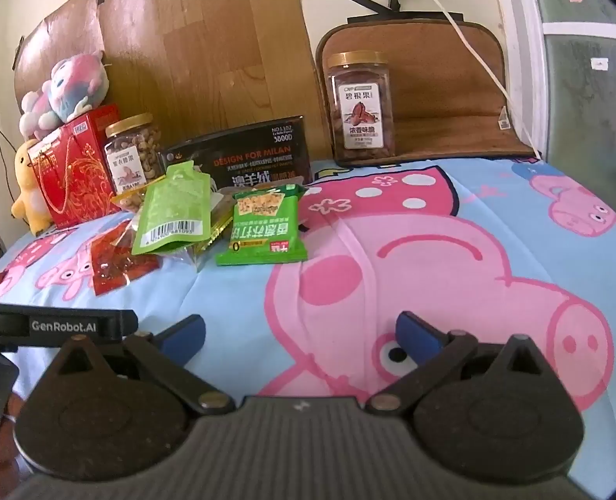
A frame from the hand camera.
How much farther from the camera is point (430, 161) than point (155, 188)? A rough figure will do. Answer: 4 inches
Estimate how far point (321, 392) lies from point (155, 188) in the physical scene. A rough figure will do. Answer: 9 inches
So how far away from us is point (412, 53) in this picture? A rough figure will do. Answer: 15 inches
I'd like the distance from the camera to point (289, 130). A rough figure will do. Answer: 13 inches
For this image, determine the depth of point (468, 150). A rough figure will do. Answer: 15 inches
distance from camera to point (321, 392)? A rough figure will do. Answer: 5 inches
I need the actual distance from point (289, 130) to point (468, 150), not the on-screen one. A rough figure will do. Answer: 11 inches
Is distance camera to point (91, 188) smaller than 40 inches? Answer: yep
